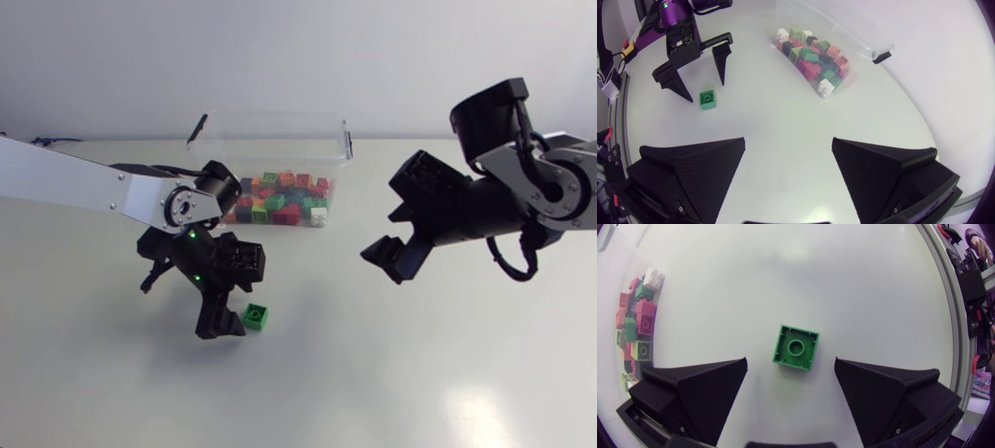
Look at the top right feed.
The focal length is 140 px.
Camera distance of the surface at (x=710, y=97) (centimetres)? Approximately 25.5 centimetres.
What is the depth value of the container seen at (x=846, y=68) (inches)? Approximately 9.0 inches.
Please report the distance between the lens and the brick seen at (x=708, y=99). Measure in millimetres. Approximately 251 millimetres.
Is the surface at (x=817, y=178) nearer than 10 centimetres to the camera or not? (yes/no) No.
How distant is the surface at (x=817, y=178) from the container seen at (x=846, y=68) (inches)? Approximately 8.2 inches.
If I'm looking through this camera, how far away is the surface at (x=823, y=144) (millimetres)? Approximately 273 millimetres.
